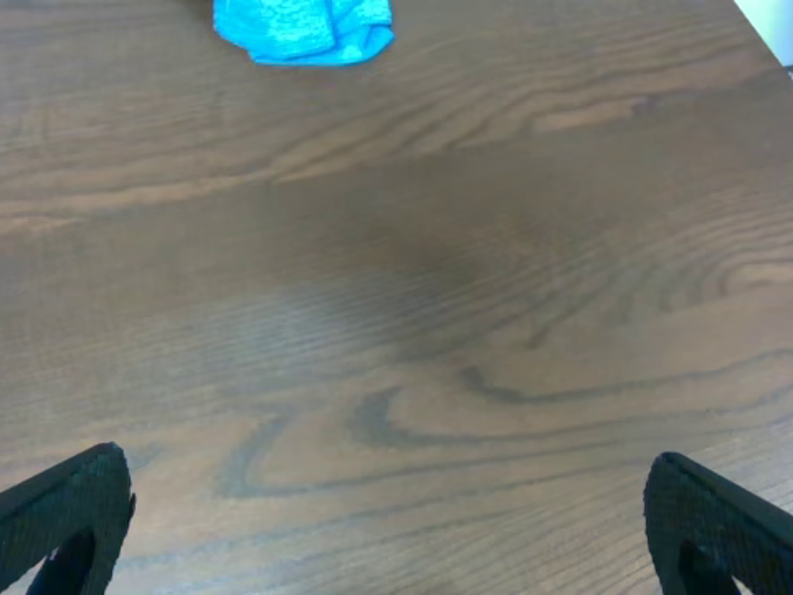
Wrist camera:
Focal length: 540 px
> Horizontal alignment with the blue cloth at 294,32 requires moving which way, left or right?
left
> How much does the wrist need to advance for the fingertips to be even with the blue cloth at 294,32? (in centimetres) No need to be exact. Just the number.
42
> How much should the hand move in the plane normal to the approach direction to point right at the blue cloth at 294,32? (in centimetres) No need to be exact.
8 to the left / 9 up
